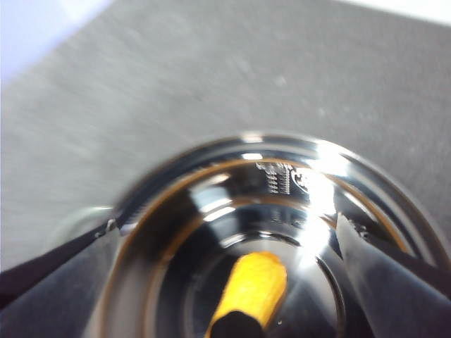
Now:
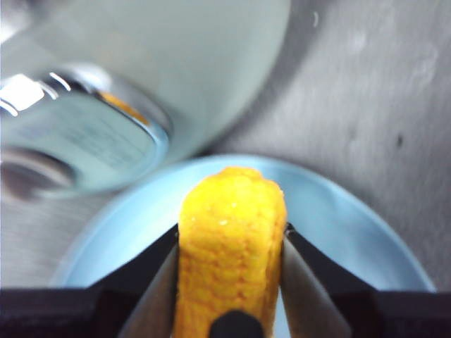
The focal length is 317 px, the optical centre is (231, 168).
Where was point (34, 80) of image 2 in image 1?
out of view
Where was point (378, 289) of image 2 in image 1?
on the gripper
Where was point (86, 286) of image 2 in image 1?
on the gripper
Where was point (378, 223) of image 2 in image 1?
out of view
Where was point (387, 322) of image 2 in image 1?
on the gripper
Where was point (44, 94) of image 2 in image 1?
out of view
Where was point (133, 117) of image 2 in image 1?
out of view
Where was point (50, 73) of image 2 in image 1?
out of view
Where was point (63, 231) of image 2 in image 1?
out of view
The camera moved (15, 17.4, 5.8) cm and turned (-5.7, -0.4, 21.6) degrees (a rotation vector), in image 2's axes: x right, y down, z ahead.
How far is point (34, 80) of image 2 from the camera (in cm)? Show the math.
Match in image 1: out of view, so can't triangulate
Depth by eye ≈ 10.8 cm
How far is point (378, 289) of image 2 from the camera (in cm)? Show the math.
Match in image 1: it moves with the camera, so can't triangulate
Depth by eye ≈ 8.5 cm
